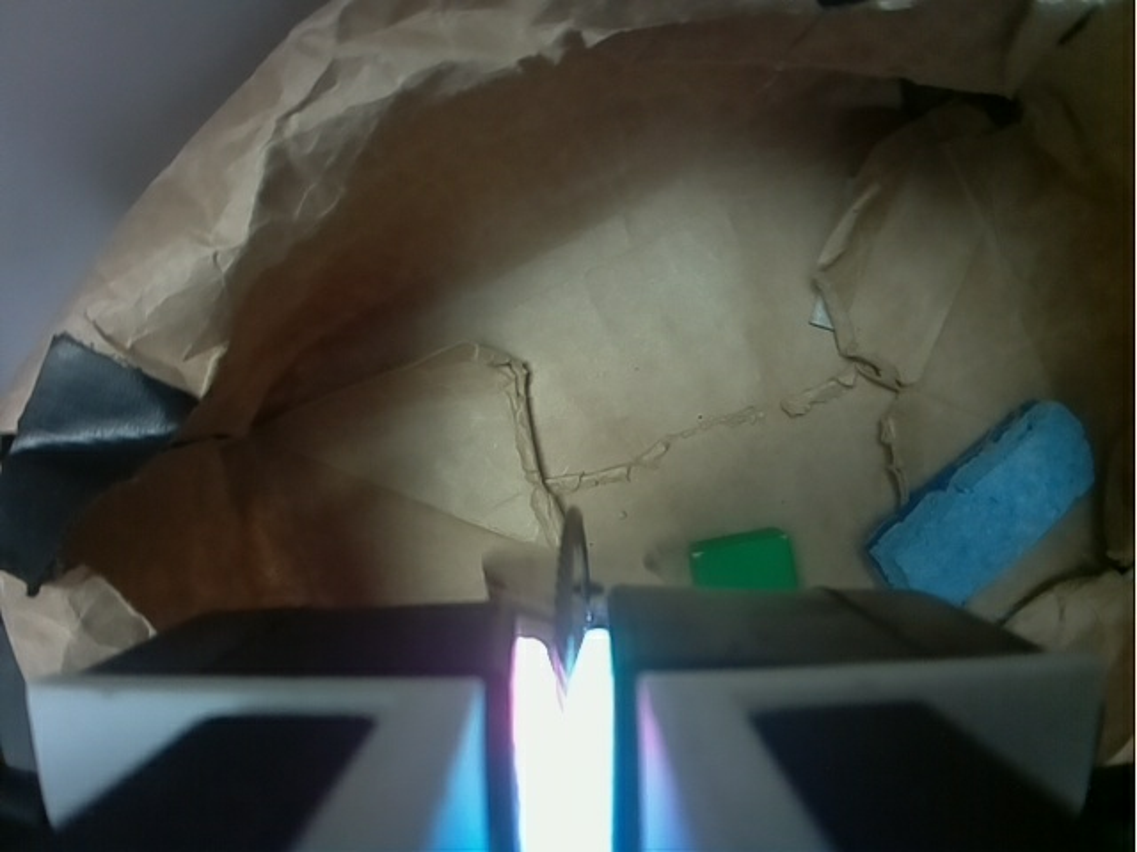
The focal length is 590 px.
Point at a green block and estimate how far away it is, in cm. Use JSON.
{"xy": [748, 560], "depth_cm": 17.4}
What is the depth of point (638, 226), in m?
0.176
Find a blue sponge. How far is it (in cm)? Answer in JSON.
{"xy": [972, 522], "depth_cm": 15.2}
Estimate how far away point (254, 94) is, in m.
0.088
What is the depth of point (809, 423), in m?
0.178
